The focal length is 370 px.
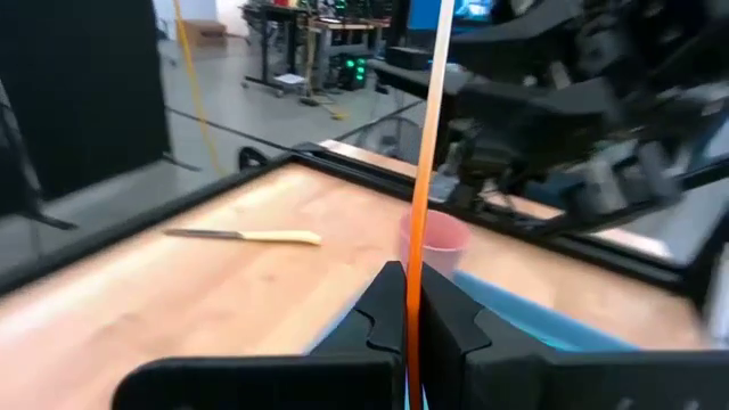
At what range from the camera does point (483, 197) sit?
0.704 meters

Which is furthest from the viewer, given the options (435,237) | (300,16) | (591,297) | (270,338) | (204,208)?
(300,16)

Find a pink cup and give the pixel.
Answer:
(433, 242)

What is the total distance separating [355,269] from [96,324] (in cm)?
29.9

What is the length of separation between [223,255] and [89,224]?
1.866m

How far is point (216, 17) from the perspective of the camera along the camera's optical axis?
178.21 inches

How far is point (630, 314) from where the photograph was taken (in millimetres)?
501

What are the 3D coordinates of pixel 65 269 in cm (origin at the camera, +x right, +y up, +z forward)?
(-36.2, -7.3, 43.7)

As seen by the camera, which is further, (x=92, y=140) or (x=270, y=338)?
(x=92, y=140)

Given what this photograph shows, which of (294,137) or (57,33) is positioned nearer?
(57,33)

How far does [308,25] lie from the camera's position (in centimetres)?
442.0

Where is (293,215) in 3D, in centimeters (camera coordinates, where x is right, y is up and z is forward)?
(-12.3, -1.2, 61.2)

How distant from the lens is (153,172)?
2487 millimetres

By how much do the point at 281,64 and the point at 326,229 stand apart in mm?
4643

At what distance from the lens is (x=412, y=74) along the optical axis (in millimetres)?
1146

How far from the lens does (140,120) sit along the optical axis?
92.13 inches

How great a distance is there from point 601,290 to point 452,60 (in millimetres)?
488

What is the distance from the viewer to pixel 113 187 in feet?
7.391
